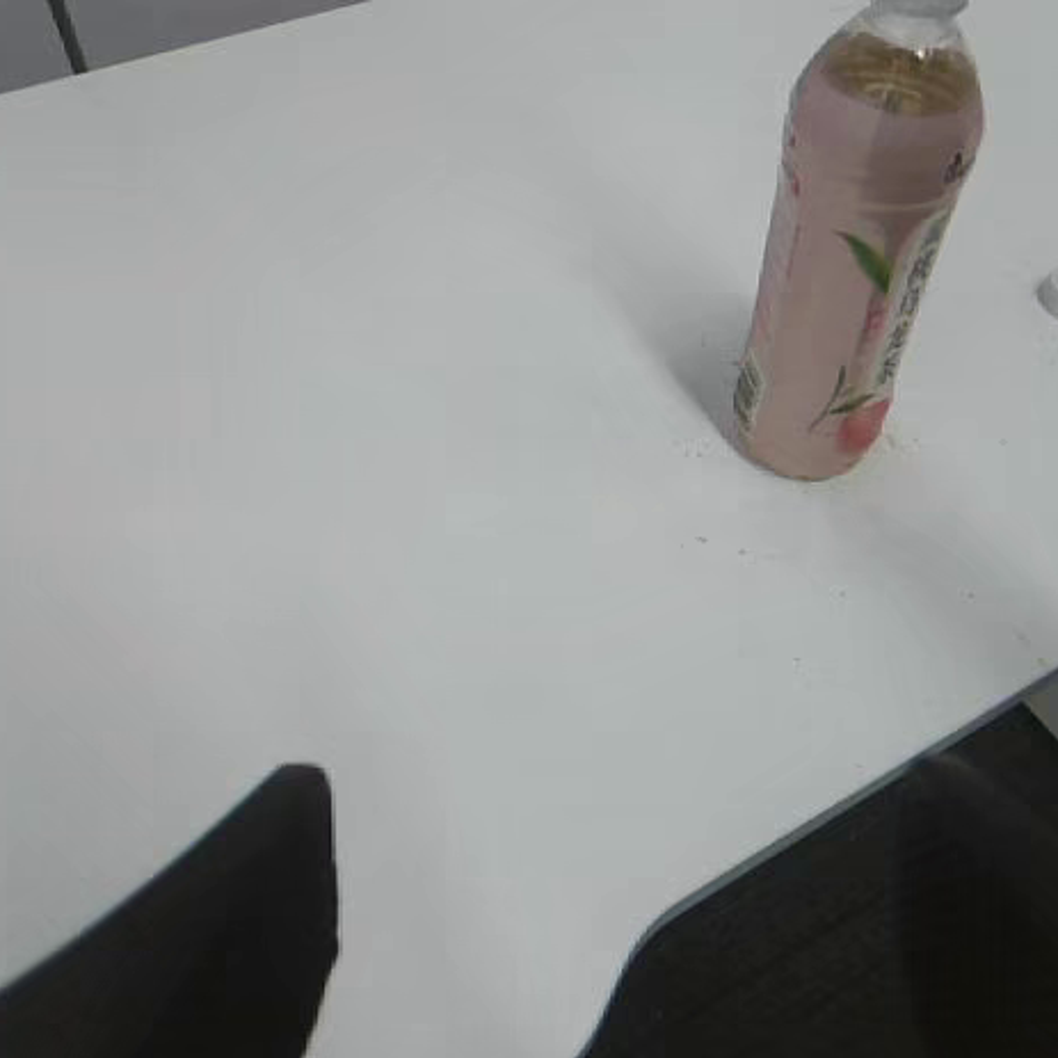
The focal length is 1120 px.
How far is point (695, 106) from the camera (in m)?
0.62
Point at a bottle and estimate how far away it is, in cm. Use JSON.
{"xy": [883, 126], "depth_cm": 32.7}
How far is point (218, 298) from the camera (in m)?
0.51
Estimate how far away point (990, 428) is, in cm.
47.1
